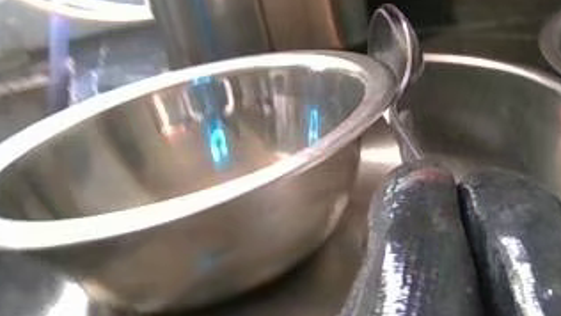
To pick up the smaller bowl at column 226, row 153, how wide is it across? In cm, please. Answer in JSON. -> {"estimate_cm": 8.5}
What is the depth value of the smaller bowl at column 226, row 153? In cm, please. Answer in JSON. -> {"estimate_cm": 22.3}
